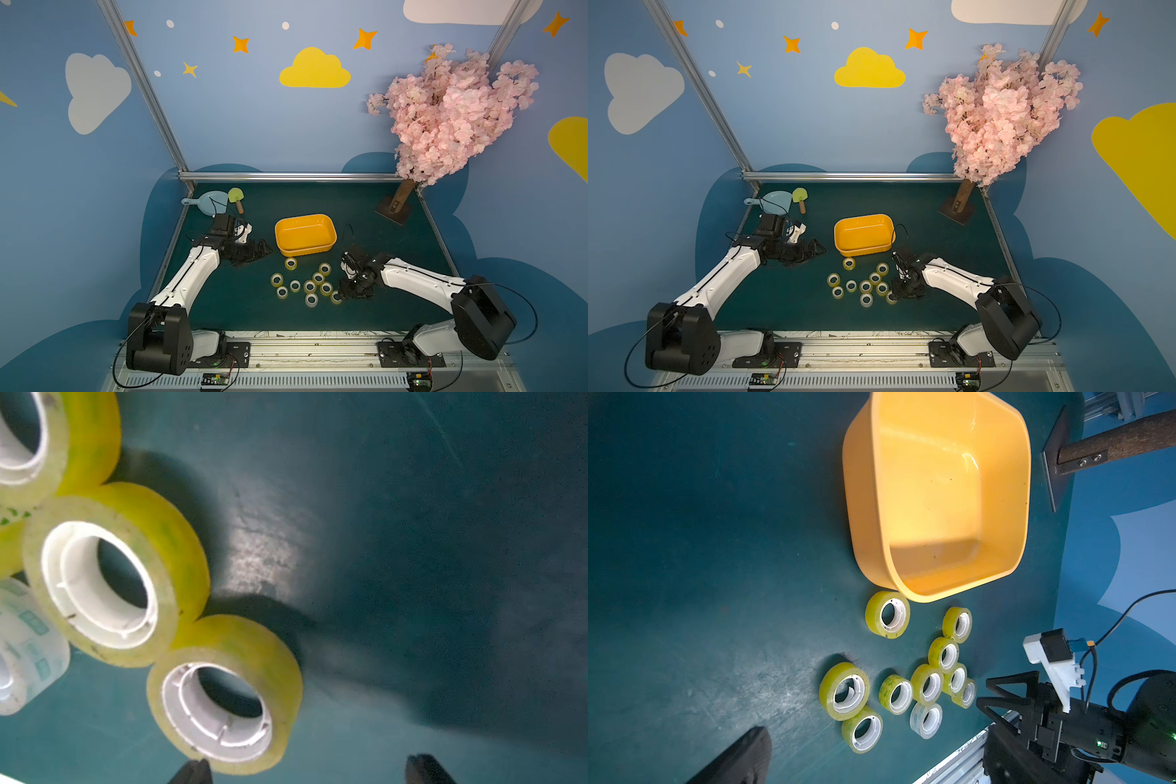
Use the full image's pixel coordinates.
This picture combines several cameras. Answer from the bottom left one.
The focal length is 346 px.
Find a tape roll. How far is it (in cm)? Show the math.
Position in the image: (274, 669)
Opposite edges: (160, 658), (292, 725)
Apparent size = sqrt((292 - 160)^2 + (725 - 658)^2) = 148 px
True size ≈ 4.3 cm
Depth = focal length * true size / apparent size = 346 * 4.3 / 148 = 10.1 cm
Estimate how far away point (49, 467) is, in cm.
8.9
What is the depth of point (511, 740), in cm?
10.4
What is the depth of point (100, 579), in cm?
10.8
